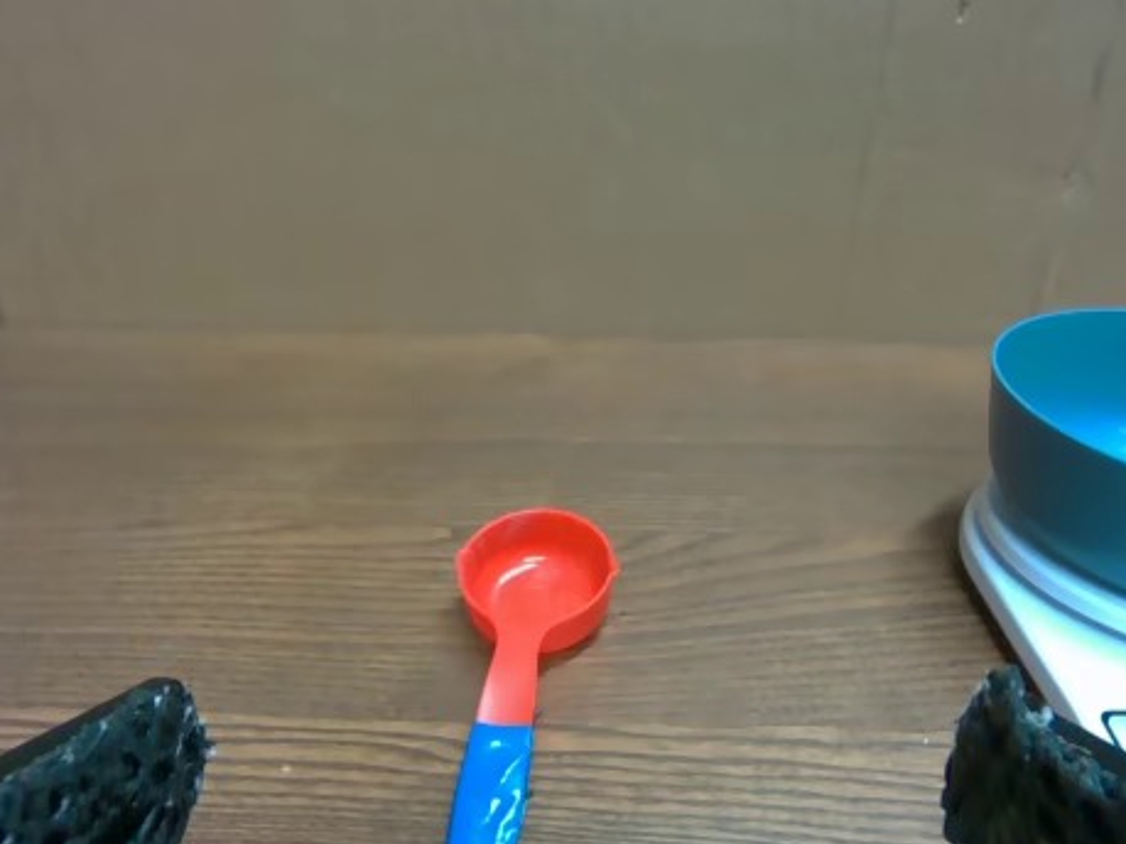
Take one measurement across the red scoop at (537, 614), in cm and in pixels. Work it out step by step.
Actual size ≈ 5.1 cm
Edge pixels: (477, 623), (606, 606)
Apparent size = √((606 - 477)² + (623 - 606)²) = 130 px
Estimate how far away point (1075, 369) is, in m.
0.380
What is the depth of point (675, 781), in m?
0.276
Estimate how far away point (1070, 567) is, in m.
0.309
